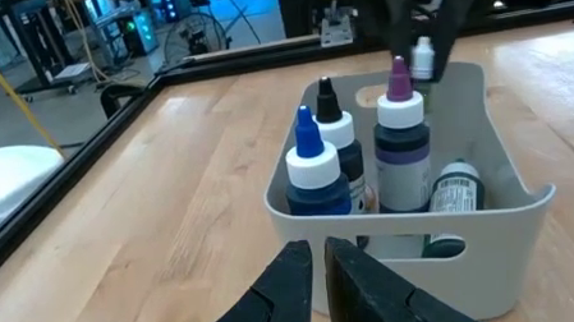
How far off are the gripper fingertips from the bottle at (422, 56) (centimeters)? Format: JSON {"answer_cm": 19.3}
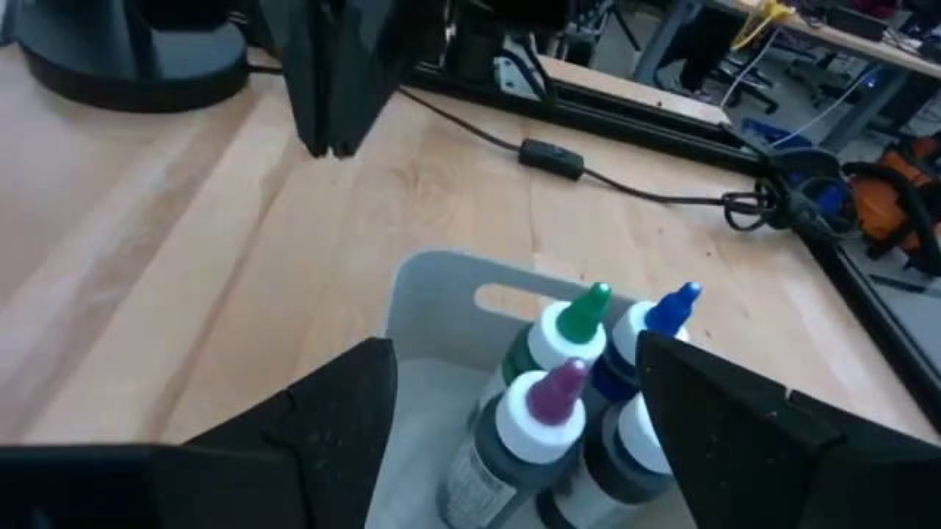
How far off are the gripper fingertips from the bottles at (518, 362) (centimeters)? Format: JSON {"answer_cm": 8.0}
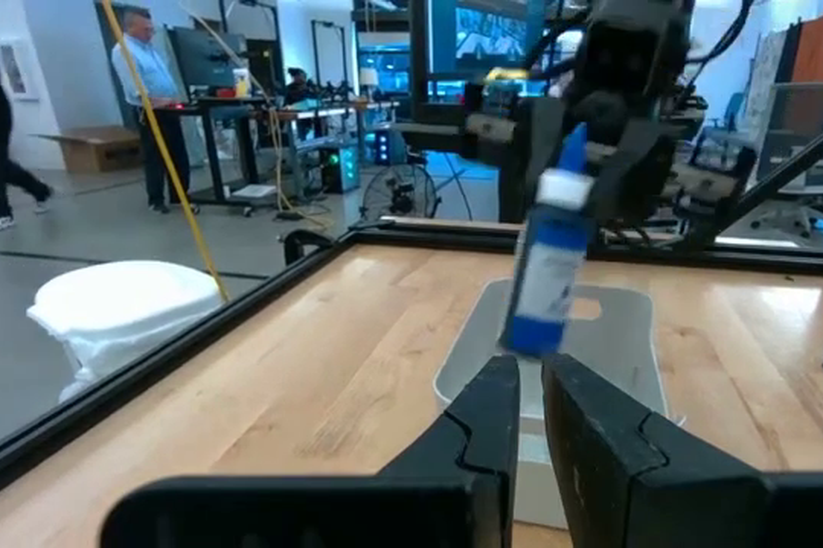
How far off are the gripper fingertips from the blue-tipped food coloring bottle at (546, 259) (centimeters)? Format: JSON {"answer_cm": 14.2}
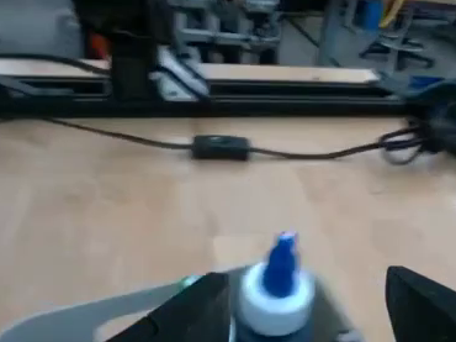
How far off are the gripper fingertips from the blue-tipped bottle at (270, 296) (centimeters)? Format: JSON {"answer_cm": 3.9}
